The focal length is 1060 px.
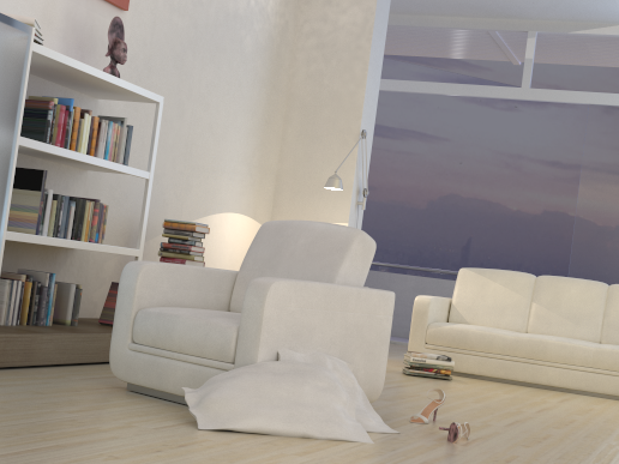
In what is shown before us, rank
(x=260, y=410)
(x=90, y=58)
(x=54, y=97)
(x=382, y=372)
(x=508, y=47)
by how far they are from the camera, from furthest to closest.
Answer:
(x=508, y=47)
(x=90, y=58)
(x=54, y=97)
(x=382, y=372)
(x=260, y=410)

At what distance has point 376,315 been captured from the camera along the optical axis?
4.72 meters

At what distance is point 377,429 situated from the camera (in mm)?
4330

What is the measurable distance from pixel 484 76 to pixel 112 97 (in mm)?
11289

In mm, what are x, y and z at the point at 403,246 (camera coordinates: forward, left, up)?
(16029, -1426, -218)

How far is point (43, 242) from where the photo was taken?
552cm

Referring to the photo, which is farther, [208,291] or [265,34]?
[265,34]

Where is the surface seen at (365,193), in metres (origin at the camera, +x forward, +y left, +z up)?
(9.08, -0.48, 0.33)

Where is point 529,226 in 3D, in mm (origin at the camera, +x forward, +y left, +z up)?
(16701, -3491, 96)

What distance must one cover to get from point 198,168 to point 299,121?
155 centimetres

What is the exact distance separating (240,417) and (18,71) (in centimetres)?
199

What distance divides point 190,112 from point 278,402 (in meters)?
4.09

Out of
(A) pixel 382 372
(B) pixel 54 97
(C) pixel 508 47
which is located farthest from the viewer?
(C) pixel 508 47

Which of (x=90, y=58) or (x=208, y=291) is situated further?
(x=90, y=58)

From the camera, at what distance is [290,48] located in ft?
30.3

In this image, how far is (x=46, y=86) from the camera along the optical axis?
6151mm

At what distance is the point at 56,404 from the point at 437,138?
12667mm

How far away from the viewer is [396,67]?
16.0 meters

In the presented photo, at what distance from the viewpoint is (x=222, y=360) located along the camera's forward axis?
170 inches

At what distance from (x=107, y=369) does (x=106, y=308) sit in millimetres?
932

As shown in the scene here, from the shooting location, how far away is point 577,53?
11899 millimetres

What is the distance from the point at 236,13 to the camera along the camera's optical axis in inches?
324
